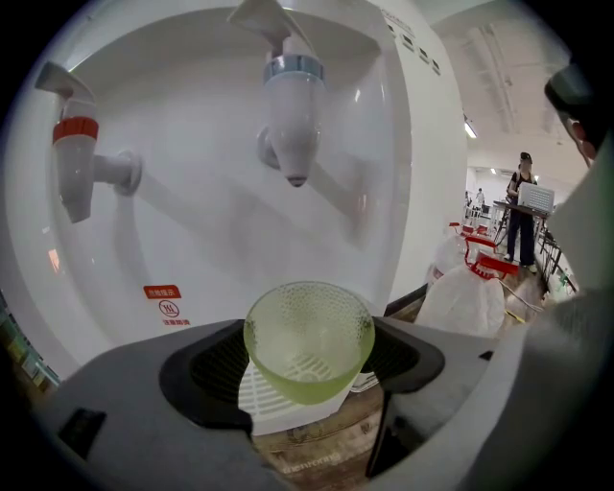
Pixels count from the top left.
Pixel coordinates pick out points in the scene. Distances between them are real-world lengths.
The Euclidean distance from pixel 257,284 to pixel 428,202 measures 743 mm.
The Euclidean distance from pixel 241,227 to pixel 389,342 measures 118 mm.
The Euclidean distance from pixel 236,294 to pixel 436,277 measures 997 mm.
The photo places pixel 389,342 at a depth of 70 mm.
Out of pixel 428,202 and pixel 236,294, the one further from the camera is pixel 428,202.
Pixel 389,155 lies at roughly 104 mm from the camera.
